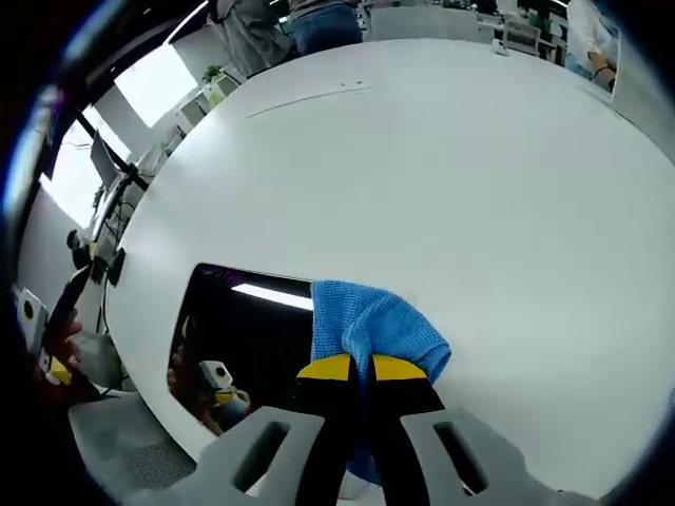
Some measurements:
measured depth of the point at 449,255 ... 14.7 cm
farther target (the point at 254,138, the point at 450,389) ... the point at 254,138
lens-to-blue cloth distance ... 11.3 cm
